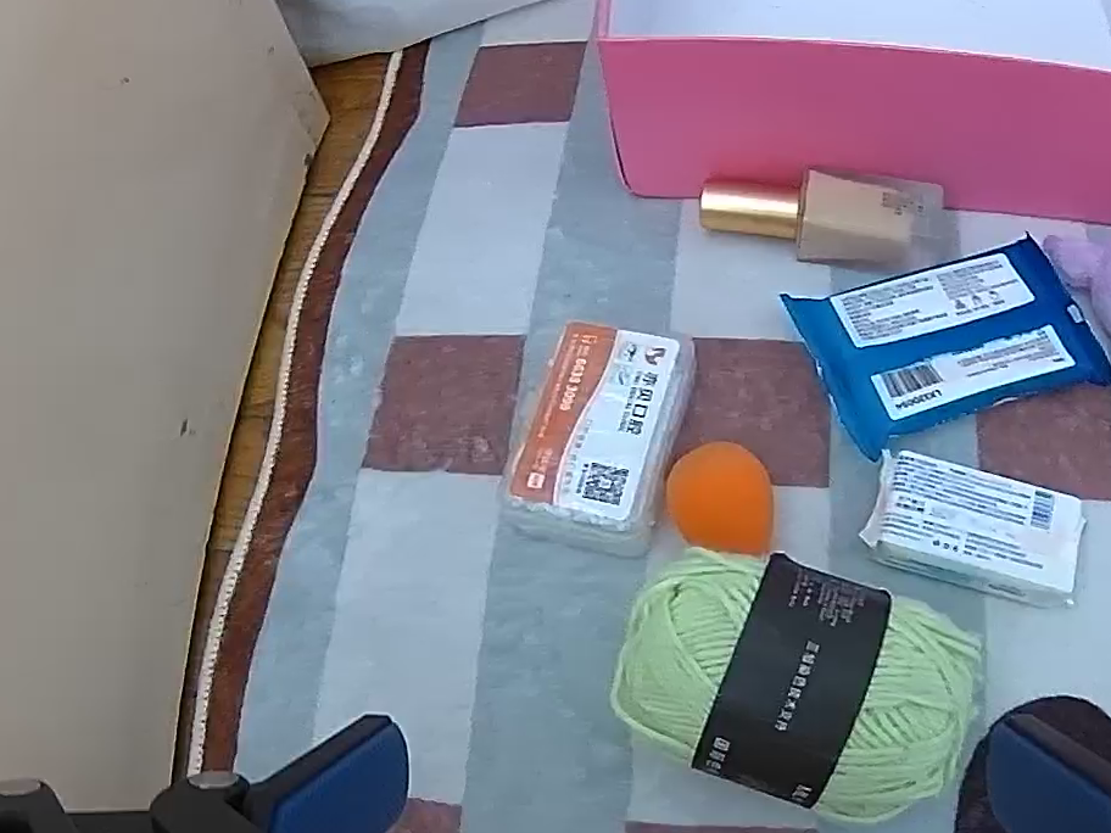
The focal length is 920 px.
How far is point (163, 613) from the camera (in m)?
0.33
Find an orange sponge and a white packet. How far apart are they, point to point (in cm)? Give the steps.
Orange sponge: at (719, 495), depth ≈ 33.4 cm
White packet: at (980, 521), depth ≈ 33.6 cm
Gap across the image ≈ 10.0 cm
Depth gap = 33.6 − 33.4 = 0.2 cm
Distance = √(gap across the image² + depth gap²) = √(10.0² + 0.2²) = 10.0 cm
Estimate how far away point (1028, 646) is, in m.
0.34
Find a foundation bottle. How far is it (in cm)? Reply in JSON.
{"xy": [827, 211], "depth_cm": 37.8}
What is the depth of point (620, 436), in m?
0.34
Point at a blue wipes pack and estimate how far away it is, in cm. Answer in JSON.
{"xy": [947, 333], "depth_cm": 36.9}
